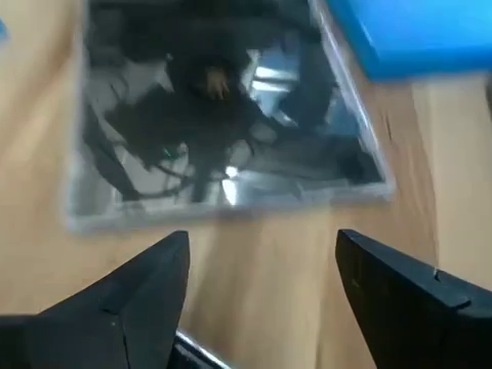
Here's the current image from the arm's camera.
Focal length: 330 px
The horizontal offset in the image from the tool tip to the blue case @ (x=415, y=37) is 3.6 inches right.
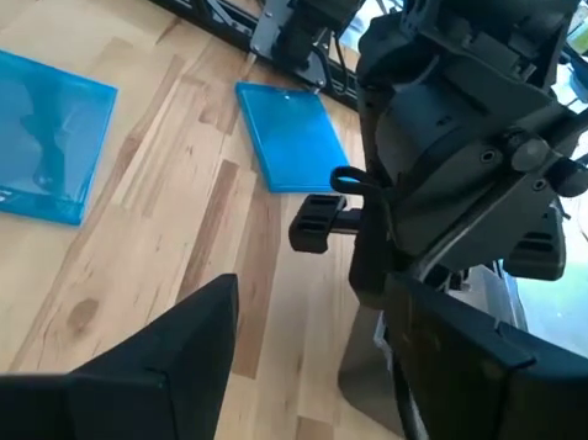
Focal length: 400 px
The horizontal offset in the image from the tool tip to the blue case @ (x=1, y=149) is 9.9 inches left.
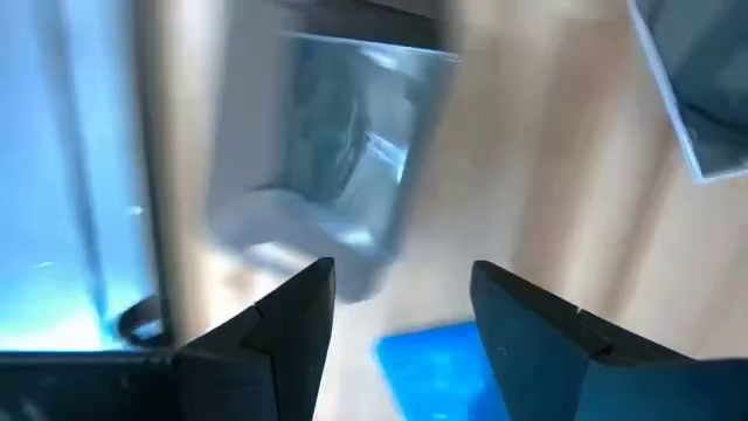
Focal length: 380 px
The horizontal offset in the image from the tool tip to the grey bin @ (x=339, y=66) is 1.5 inches left.
